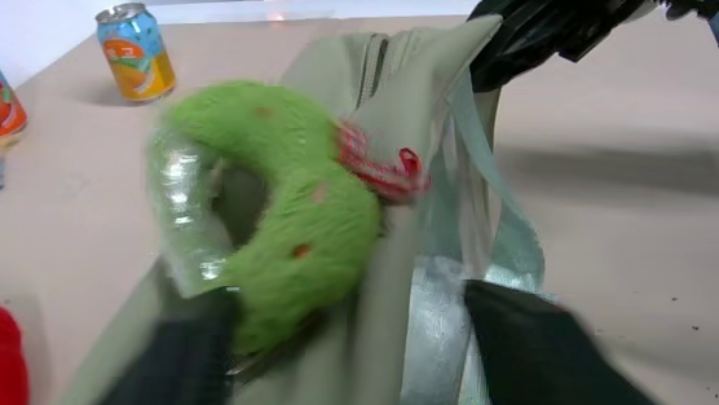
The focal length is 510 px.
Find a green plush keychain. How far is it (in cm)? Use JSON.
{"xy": [303, 260], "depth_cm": 11.0}
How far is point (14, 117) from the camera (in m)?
0.52
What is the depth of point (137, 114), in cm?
52.1
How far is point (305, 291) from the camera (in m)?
0.11
